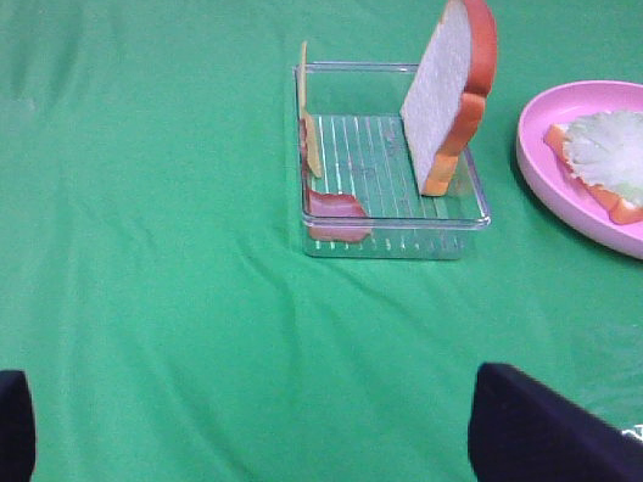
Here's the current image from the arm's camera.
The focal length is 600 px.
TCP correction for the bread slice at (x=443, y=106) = 153 mm right, 12 mm up.
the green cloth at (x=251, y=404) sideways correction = 4 mm right.
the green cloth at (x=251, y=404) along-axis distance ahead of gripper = 222 mm.
